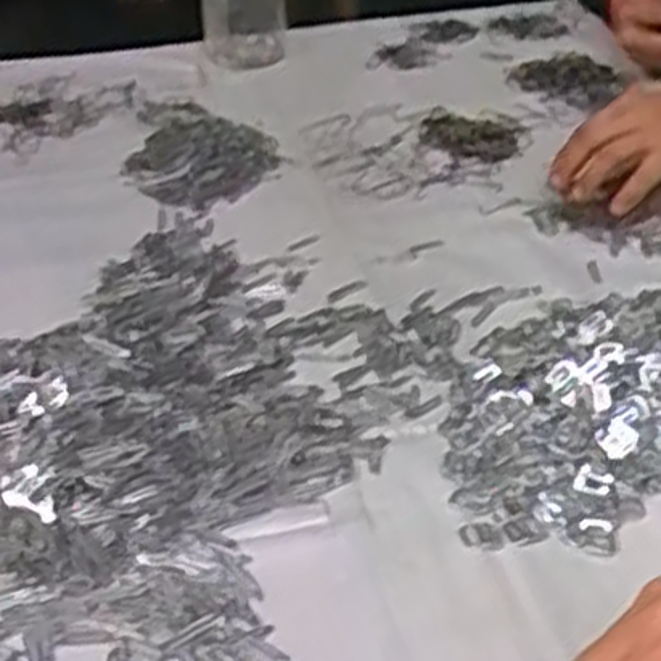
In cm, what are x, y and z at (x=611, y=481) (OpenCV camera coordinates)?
(16.4, 8.8, 68.8)

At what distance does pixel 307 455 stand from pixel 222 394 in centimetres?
8.9

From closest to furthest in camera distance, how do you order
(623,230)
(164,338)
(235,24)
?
(164,338) < (623,230) < (235,24)

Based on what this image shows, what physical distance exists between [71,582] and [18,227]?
42.4 cm

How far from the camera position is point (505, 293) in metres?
0.886

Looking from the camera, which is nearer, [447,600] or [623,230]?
[447,600]

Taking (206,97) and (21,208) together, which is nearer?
(21,208)

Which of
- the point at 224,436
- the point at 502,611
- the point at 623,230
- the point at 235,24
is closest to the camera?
the point at 502,611

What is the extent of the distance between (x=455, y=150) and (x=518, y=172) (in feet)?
0.214

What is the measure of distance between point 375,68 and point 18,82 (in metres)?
0.374

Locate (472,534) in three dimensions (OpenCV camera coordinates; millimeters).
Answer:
(81, 117, 671)

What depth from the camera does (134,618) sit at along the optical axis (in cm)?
62.0

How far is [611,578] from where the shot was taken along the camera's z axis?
0.649 metres

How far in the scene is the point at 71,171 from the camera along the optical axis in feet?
3.462

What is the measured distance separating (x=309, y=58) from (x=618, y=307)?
25.84 inches

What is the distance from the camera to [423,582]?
0.639m

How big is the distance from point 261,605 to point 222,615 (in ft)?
0.074

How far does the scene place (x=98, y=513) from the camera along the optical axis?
0.672 m

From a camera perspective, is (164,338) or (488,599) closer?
(488,599)

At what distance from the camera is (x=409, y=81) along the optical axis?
1273 mm

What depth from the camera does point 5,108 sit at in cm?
121.1

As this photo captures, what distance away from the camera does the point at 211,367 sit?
2.635 feet

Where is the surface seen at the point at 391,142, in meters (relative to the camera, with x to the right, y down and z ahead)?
(0.057, -0.175, 1.118)
